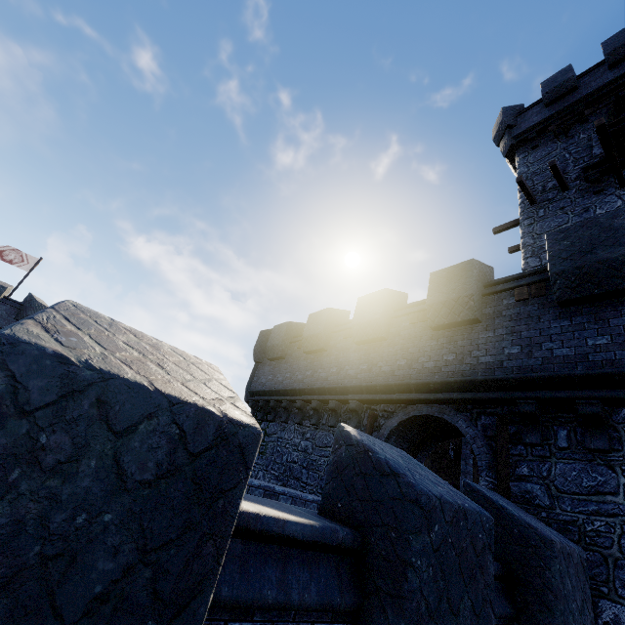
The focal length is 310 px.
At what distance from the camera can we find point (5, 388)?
123 cm

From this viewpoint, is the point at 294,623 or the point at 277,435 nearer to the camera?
the point at 294,623

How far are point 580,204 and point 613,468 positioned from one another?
1204 centimetres

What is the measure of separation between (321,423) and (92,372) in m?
10.8

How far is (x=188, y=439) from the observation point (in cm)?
161

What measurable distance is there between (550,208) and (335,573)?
16845mm

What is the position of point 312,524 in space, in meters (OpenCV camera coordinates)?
(0.00, 1.75, 2.58)

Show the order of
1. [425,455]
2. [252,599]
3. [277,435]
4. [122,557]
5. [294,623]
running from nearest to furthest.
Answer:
[122,557]
[252,599]
[294,623]
[425,455]
[277,435]

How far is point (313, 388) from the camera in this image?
1191 cm

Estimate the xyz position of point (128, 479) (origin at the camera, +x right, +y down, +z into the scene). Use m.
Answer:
(-0.83, 0.76, 1.42)

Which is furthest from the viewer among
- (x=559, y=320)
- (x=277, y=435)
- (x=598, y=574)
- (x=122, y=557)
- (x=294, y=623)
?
(x=277, y=435)

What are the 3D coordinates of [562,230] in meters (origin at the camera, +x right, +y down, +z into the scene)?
(5.64, -1.84, 7.04)

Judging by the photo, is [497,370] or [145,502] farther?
[497,370]

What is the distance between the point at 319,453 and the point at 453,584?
8.50 metres

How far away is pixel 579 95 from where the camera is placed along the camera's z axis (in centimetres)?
1523

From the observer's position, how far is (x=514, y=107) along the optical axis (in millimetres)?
18297

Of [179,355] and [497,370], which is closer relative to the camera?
[179,355]

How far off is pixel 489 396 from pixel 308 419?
6.92 m

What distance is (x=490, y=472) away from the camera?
21.6ft

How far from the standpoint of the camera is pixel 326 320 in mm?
12828

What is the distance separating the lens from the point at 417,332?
31.0ft

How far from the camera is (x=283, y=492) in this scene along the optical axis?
6.72 m

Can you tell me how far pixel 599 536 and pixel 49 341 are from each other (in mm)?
7757
